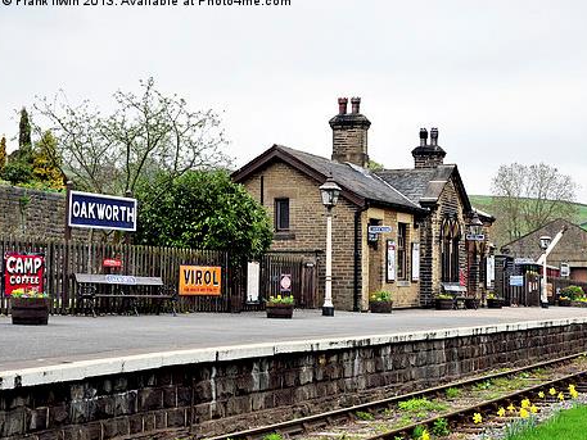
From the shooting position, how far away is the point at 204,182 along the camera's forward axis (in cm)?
2344

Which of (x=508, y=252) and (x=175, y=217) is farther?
(x=508, y=252)

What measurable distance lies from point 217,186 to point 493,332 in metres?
8.35

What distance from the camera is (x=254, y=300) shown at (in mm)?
24131

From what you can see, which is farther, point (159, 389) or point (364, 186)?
point (364, 186)

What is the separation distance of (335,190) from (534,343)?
591 centimetres

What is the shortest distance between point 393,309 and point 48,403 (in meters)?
23.0

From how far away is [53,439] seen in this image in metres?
7.52

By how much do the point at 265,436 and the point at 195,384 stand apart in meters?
0.98

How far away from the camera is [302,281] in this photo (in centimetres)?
2717

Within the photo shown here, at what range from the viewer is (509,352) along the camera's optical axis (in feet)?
61.7

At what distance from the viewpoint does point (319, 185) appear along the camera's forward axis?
28.3m

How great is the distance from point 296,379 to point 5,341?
10.9ft

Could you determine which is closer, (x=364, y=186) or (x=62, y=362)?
(x=62, y=362)

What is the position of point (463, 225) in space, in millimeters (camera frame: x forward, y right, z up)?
(35420, 6093, -184)

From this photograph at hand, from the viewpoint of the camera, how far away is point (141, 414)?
859 cm

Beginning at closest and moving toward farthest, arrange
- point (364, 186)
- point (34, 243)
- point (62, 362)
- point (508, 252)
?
point (62, 362)
point (34, 243)
point (364, 186)
point (508, 252)

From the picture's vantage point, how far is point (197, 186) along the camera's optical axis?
23.4 metres

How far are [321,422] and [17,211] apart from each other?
49.9ft

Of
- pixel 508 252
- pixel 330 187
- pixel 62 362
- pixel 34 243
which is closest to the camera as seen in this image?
pixel 62 362

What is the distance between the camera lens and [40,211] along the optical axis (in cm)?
2482

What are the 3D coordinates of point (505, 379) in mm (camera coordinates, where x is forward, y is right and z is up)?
(16565, 3580, -2690)

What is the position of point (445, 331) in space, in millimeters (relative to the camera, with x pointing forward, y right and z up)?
(15115, 2329, -1717)
